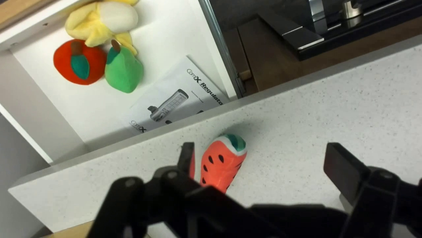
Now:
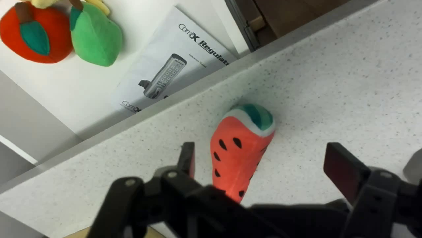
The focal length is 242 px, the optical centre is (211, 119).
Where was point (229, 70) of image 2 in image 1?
[221, 109]
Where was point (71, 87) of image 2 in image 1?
[91, 103]
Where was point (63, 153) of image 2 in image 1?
[83, 156]
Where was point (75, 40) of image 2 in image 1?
[108, 71]
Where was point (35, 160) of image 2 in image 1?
[51, 160]
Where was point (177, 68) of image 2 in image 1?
[180, 100]
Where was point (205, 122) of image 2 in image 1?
[199, 144]
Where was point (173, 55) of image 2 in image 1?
[179, 90]
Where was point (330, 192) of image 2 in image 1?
hidden
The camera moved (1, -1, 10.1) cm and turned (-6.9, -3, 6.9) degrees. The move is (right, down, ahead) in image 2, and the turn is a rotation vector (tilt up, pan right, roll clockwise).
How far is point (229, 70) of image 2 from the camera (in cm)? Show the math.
Same point in image 1: (221, 109)
Lens distortion: small
With the camera's turn undone = (221, 109) rotated by (6.9, 3, -6.9) degrees = (231, 78)
Shift in y = 78 - 70 = 8 px, too small to triangulate
Depth ≈ 23.6 cm
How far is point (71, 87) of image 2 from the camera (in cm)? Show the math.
Same point in image 1: (91, 103)
Lens distortion: small
With the camera's turn undone = (91, 103) rotated by (6.9, 3, -6.9) degrees = (102, 88)
Shift in x = 102 - 71 = 31 px
Pixels from centre = 102 - 211 = -109 px
Depth = (focal length * move right - pixels from centre * move ahead) / shift = (242 * 1 - (-109) * 10.1) / 31 = (242 - (-1100.9)) / 31 = 1342.9 / 31 = 43.3 cm
